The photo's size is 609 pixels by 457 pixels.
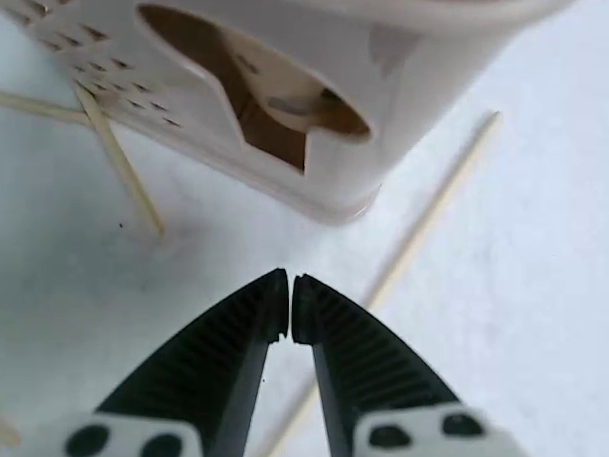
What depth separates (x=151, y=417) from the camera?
79mm

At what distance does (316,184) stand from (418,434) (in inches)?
3.70

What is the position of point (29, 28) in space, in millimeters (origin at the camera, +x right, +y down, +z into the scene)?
(-81, -59, 136)

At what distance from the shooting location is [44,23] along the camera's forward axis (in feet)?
0.41

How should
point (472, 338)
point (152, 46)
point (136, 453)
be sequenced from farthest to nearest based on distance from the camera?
point (472, 338)
point (152, 46)
point (136, 453)

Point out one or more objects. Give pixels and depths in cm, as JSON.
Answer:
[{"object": "chopstick", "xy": [429, 221], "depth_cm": 20.4}, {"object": "basket", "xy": [319, 110], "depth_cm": 10.4}]

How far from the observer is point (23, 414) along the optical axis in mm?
192

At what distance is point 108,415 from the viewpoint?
78 millimetres

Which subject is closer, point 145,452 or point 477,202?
point 145,452

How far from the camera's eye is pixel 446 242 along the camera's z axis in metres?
0.20

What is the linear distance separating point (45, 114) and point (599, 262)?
0.857 feet

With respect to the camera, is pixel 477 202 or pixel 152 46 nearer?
pixel 152 46

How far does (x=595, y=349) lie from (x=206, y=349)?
0.586 ft

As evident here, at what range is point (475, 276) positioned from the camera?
20.0 cm

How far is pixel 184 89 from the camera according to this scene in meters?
0.12

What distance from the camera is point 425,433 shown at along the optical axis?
0.07m

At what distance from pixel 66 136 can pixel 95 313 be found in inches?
3.23

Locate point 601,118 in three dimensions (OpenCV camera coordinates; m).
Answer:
(0.139, -0.052, 0.208)
